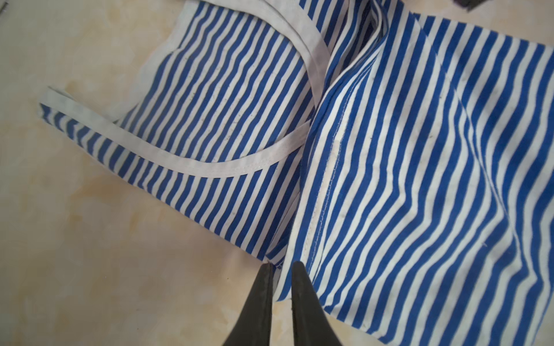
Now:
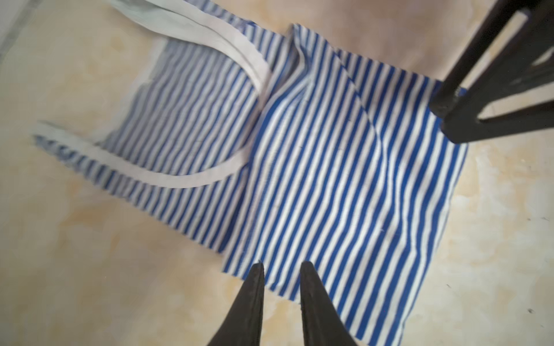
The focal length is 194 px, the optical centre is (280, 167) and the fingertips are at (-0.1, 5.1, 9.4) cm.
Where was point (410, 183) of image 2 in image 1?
[516, 184]
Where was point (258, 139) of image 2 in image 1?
[319, 125]
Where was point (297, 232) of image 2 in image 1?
[366, 244]
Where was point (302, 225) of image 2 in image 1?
[374, 236]
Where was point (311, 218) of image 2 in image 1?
[387, 228]
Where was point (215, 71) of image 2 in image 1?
[256, 40]
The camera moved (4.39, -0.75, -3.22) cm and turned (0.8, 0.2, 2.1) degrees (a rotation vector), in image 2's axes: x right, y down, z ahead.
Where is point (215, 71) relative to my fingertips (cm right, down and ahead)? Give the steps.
In image 1: (256, 40)
Lens distortion: small
Without the rotation = (256, 40) rotated by (-0.8, -0.2, -2.1) degrees = (251, 45)
Parallax in x = 251 - 215 = 36 px
Pixels from centre = 251 - 280 = -29 px
Depth = (focal length · move right - pixels from centre · move ahead) / parallax = (194 · 4.39 - (-29) · (-3.22)) / 36 = (851.66 - 93.38) / 36 = 758.28 / 36 = 21.1 cm
Right of the camera ≈ -7.0 cm
Down from the camera ≈ -9.8 cm
From the fingertips = (right, down, depth) - fingertips = (-7.0, -9.8, 21.1) - (-0.1, 5.1, 9.4) = (-6.9, -14.9, 11.7) cm
Is that point where the fingertips would close? no
